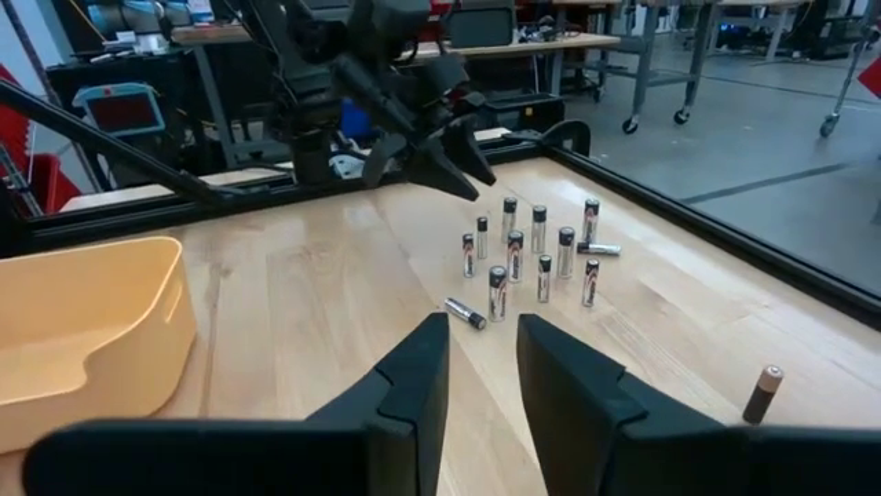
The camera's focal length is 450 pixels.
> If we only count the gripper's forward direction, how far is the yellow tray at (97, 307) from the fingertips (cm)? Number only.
24.2
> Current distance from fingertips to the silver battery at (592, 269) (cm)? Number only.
28.5
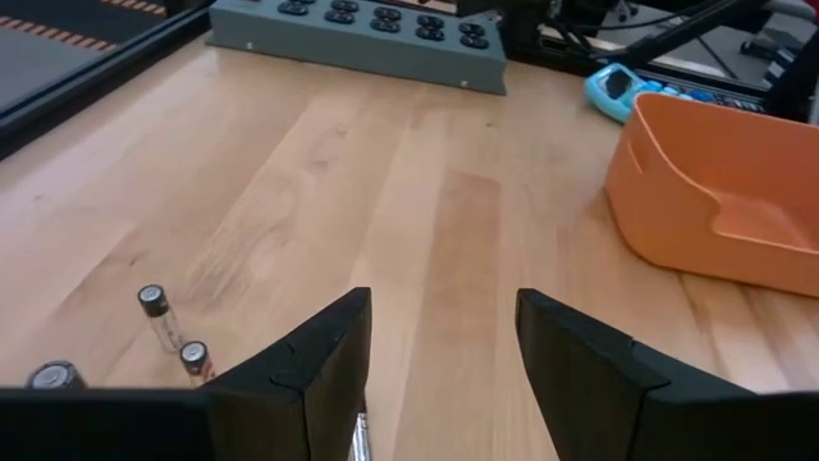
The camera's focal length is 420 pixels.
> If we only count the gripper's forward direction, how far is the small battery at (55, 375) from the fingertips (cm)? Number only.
2.4
